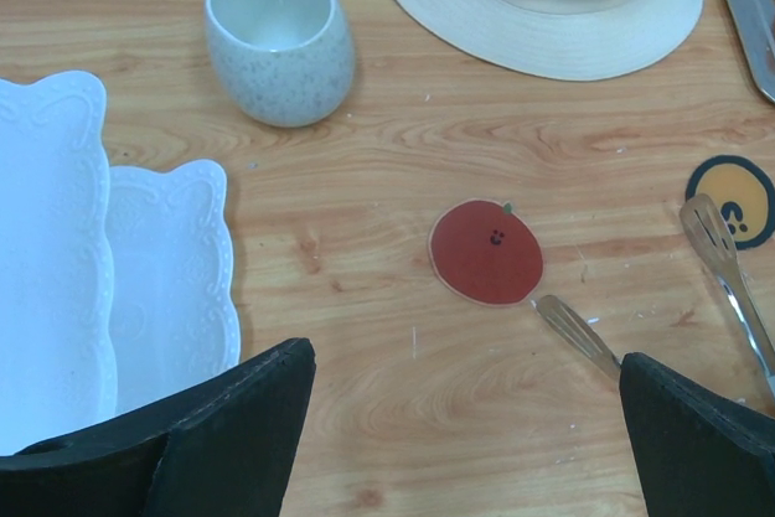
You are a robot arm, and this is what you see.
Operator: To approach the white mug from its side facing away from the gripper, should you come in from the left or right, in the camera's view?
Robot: left
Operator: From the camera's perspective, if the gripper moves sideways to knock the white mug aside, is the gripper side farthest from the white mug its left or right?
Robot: right
